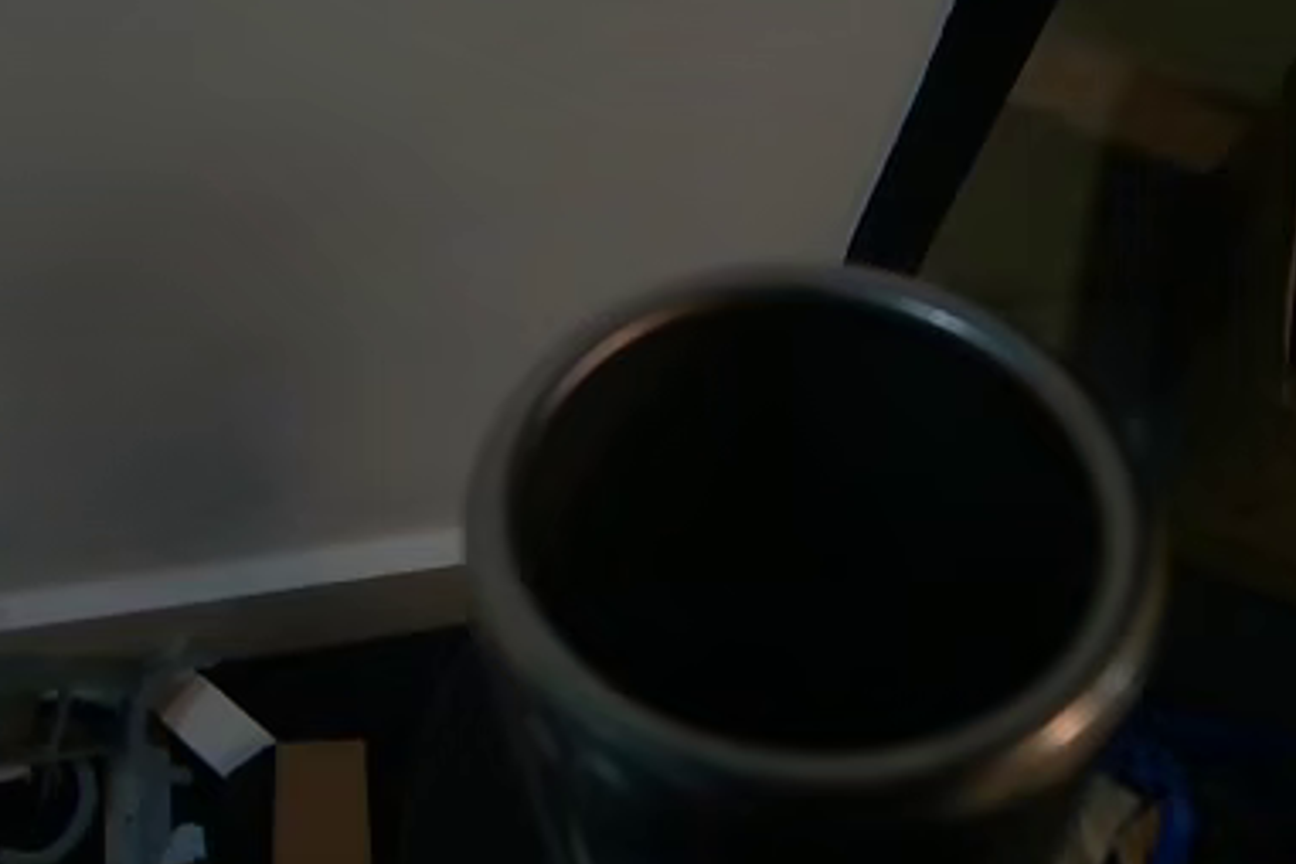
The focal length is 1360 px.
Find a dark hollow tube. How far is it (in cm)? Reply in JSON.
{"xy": [777, 443], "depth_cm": 9.1}
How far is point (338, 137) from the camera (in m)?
0.388
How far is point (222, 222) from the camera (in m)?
0.408
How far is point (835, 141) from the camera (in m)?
0.439
